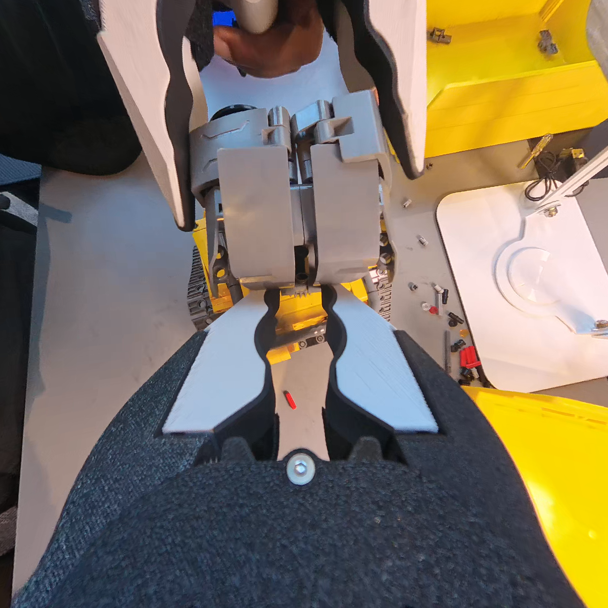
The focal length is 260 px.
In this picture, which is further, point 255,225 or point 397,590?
point 255,225

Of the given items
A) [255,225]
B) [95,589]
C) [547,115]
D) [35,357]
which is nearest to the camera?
[95,589]

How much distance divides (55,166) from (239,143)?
1.100 feet

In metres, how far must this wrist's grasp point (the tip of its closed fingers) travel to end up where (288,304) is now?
0.018

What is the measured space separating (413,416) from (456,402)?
0.045 feet

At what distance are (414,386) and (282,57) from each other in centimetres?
18.0

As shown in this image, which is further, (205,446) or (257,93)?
(257,93)

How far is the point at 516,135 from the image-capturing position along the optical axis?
0.983 feet

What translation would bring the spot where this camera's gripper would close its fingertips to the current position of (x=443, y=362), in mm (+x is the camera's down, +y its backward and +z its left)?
(75, -112, -145)

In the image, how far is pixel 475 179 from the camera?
0.996 ft

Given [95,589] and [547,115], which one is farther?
[547,115]

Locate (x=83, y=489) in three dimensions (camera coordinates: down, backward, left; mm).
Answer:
(38, -52, 45)

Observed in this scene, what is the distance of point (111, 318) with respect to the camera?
262 mm

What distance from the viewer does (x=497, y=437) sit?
0.062 meters

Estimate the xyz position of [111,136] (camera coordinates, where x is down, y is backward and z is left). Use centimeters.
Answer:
(-18.2, -27.8, 21.0)

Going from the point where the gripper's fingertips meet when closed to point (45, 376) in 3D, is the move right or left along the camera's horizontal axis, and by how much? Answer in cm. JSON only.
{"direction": "left", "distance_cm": 25.2}

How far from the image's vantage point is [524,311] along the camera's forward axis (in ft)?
0.884

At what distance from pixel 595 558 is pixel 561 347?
189mm

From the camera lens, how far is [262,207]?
0.296 ft

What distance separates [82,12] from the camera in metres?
0.204

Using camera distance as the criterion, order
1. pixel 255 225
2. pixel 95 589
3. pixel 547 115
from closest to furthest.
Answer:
pixel 95 589, pixel 255 225, pixel 547 115

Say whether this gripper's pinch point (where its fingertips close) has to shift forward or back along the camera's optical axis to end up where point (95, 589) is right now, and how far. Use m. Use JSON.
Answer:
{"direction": "back", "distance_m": 0.115}

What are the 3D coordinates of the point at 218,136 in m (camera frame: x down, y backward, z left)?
(-0.061, -0.094, 0.031)

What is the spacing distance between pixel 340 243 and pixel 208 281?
0.393ft

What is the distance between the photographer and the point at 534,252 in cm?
27.6

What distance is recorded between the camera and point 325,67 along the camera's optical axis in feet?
1.073

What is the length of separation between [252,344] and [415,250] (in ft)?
0.833
